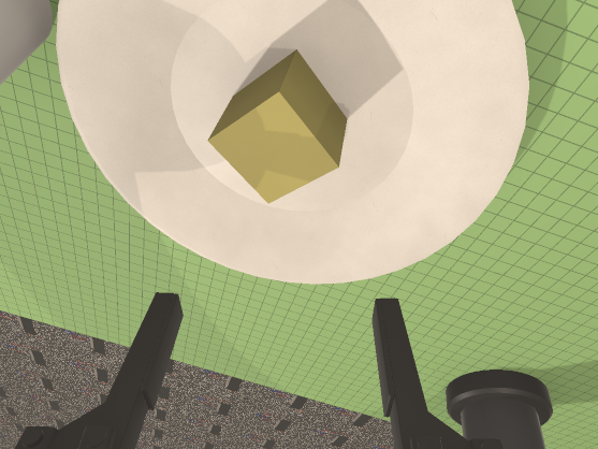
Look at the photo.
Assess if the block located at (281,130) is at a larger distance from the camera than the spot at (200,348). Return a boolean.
false
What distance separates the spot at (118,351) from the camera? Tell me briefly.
Around 201.1 cm.
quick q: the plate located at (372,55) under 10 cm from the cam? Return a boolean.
false
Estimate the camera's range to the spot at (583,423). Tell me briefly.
41.9 cm or so.
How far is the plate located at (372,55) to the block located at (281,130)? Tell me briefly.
Around 5.9 cm.
